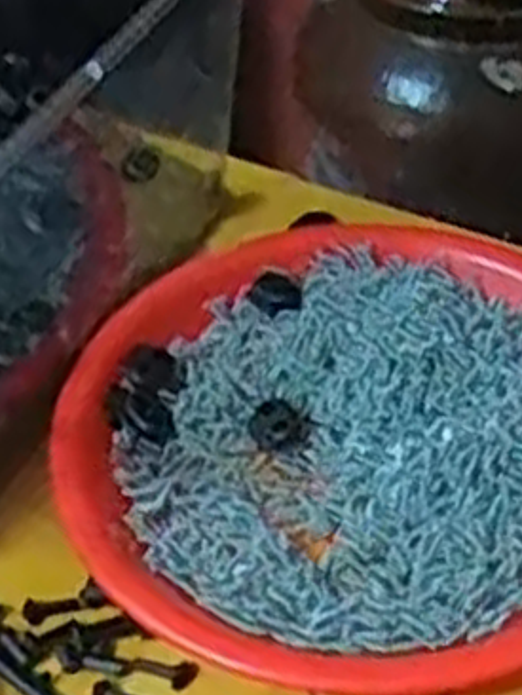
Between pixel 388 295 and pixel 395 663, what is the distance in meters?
0.170

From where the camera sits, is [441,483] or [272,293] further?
[272,293]

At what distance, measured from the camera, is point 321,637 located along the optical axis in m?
0.435

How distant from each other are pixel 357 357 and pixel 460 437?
0.059 metres

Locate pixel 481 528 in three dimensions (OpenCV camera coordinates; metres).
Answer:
(0.078, 0.064, 0.459)

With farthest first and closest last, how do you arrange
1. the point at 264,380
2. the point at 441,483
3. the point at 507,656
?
the point at 264,380, the point at 441,483, the point at 507,656

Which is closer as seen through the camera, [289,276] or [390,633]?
[390,633]

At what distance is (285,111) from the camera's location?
4.009 feet

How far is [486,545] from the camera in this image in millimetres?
454

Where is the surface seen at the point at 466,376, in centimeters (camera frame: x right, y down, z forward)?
(7.9, 1.1, 50.6)

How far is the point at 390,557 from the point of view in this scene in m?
0.457

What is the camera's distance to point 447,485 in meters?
0.470

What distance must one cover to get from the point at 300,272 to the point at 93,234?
0.285 ft

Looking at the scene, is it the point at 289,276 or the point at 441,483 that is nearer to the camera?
the point at 441,483

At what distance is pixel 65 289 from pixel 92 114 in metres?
0.126

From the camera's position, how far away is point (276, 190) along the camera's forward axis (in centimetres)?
62.9

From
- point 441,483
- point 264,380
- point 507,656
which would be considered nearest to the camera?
point 507,656

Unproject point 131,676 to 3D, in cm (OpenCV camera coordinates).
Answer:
(-4.3, 11.0, 43.8)

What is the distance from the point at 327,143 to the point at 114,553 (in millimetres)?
783

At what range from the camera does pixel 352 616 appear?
441 millimetres

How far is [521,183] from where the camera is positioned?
1.212 m

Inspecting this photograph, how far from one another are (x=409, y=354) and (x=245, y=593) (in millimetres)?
121

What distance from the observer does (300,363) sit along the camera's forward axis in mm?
521
